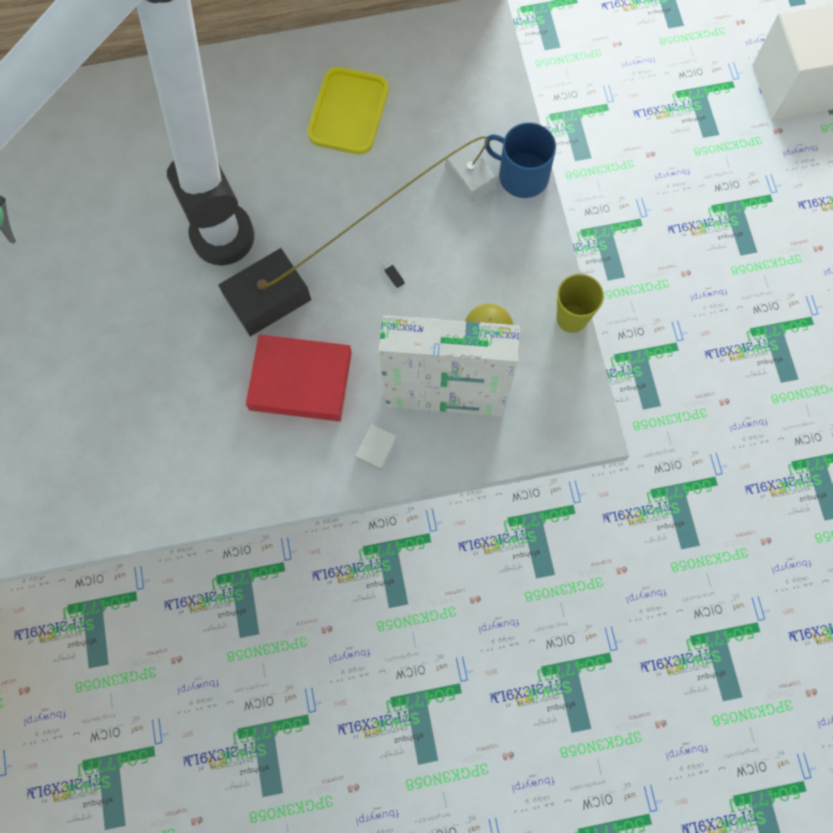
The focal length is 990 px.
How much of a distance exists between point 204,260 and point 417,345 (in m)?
0.530

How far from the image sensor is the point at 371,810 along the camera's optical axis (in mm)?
2313

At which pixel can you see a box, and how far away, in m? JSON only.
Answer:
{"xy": [376, 447], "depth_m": 1.616}

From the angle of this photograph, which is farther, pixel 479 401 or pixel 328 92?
pixel 328 92

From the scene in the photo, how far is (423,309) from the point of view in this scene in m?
1.709

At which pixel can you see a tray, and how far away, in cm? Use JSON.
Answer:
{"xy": [348, 111], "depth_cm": 181.8}

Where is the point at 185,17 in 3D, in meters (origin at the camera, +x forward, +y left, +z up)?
(1.197, 0.280, 0.483)

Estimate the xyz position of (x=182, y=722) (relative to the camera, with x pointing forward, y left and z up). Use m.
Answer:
(2.373, 0.564, -0.736)

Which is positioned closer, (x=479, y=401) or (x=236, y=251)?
(x=479, y=401)

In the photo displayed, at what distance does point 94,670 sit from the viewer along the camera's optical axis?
7.905 ft

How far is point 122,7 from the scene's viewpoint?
112.5 cm

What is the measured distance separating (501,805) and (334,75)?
5.435 ft

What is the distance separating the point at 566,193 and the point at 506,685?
134.1 centimetres

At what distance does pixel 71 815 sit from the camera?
2317 millimetres

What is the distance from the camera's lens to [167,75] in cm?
127.5

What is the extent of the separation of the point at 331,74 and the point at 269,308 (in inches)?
19.61

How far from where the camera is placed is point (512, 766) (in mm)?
2336

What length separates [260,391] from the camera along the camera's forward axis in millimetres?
1631

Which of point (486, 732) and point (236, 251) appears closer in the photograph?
point (236, 251)
